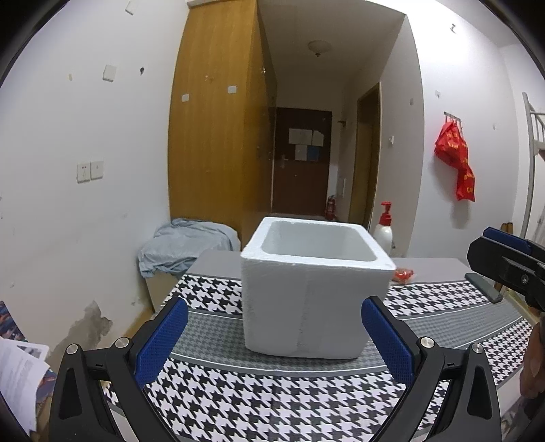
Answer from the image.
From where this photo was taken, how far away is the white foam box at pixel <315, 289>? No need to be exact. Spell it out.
nine inches
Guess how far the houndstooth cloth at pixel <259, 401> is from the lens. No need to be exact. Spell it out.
eight inches
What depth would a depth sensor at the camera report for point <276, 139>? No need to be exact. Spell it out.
one hundred forty-three inches
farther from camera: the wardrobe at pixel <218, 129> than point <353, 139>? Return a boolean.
false
